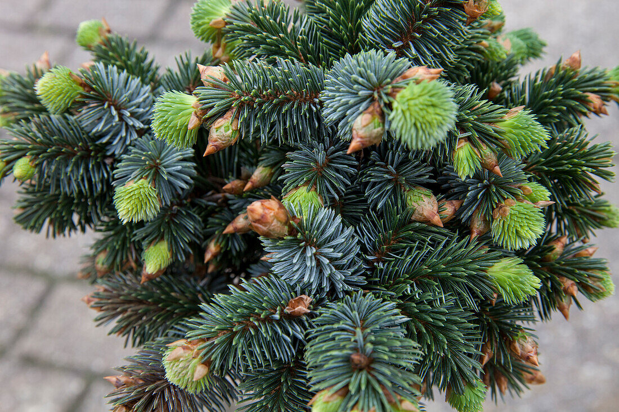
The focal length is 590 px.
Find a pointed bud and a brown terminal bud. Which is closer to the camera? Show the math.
Pointed bud: pixel (186, 365), depth ≈ 17.3 cm
Brown terminal bud: pixel (367, 128), depth ≈ 15.3 cm
Compare the depths: 15.3 < 17.3
Closer to the camera: brown terminal bud
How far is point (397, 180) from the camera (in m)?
0.185
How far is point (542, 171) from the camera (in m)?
0.198
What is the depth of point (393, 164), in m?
0.186
